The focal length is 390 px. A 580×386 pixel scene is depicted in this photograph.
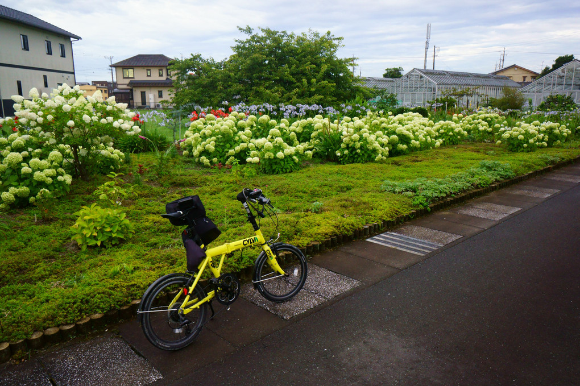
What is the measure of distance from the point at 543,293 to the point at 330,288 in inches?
87.2

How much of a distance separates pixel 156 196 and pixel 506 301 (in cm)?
566

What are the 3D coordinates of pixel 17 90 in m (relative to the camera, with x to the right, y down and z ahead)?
(-22.23, -8.39, 31.95)

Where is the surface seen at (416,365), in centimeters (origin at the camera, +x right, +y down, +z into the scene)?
(95, 129, 293)

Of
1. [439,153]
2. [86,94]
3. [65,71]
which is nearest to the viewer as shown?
[86,94]

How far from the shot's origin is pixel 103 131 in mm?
7027

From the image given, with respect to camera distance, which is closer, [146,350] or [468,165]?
[146,350]

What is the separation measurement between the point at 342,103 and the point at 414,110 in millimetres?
6997

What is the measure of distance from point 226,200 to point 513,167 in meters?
7.75

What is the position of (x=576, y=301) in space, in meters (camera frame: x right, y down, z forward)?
(2.88, 1.08, 3.93)

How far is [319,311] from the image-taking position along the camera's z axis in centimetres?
372

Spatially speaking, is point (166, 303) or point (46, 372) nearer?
point (46, 372)

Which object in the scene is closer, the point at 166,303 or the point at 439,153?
the point at 166,303

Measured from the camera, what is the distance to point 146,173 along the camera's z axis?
8547 millimetres

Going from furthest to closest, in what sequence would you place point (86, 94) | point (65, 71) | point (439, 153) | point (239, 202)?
point (65, 71) → point (439, 153) → point (86, 94) → point (239, 202)

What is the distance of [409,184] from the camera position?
769 centimetres

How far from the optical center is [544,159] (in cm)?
1180

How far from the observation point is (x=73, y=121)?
640 cm

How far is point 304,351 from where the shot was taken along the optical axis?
312cm

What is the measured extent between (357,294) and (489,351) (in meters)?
1.30

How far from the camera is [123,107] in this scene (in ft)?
24.2

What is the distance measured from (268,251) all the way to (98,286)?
1.62 metres

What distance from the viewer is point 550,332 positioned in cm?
336
